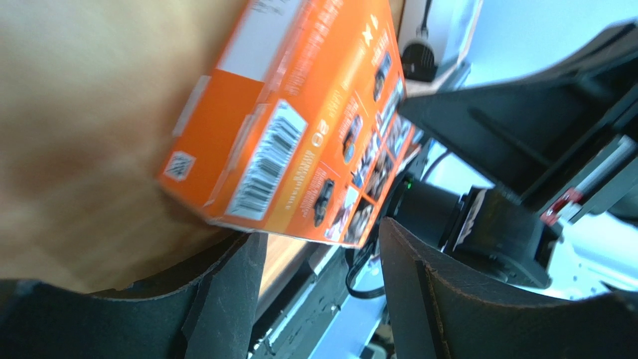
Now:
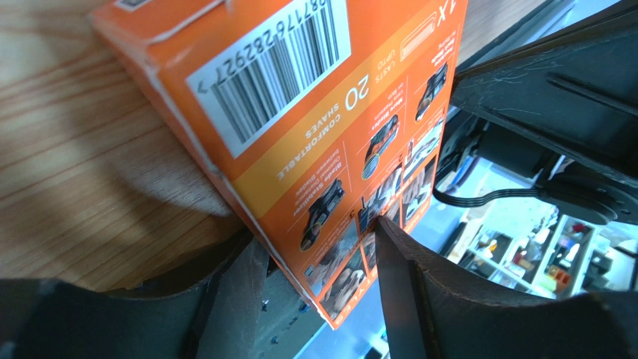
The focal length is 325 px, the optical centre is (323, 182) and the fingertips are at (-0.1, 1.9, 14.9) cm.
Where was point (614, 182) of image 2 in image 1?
[501, 248]
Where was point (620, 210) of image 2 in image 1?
[508, 273]
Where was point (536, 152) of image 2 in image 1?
[441, 225]
